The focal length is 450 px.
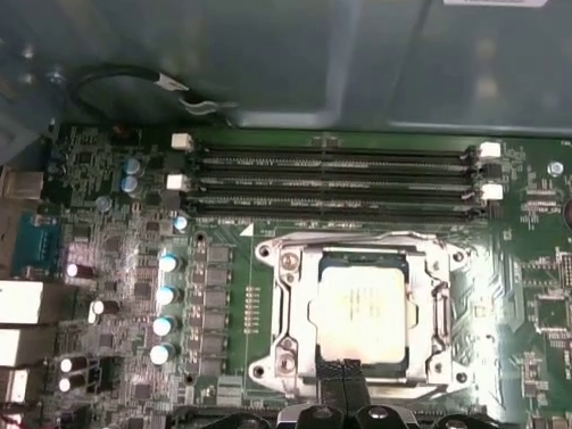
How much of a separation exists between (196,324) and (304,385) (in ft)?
0.188

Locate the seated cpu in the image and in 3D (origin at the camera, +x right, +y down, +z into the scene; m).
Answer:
(359, 310), at (0.034, 0.044, 0.206)

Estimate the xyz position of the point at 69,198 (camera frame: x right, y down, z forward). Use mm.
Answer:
(-107, -8, 230)

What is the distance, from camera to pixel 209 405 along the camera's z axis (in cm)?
20.9

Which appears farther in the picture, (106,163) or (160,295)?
(106,163)

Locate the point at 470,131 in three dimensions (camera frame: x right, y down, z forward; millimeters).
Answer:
(94, -42, 224)

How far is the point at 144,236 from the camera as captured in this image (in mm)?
225

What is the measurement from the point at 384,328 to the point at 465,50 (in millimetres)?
121

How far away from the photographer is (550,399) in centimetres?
20.2

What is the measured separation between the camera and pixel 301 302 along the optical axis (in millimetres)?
210

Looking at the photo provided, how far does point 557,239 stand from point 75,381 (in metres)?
0.235

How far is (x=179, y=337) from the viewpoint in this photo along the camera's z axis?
0.215 m

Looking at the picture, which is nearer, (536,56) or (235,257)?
(536,56)

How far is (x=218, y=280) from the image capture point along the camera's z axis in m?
0.213

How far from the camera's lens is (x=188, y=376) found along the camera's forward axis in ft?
0.696

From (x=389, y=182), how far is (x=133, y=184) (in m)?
0.125

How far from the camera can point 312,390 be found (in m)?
0.207

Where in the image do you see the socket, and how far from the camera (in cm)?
[281, 321], 21.1 cm

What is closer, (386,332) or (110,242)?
(386,332)
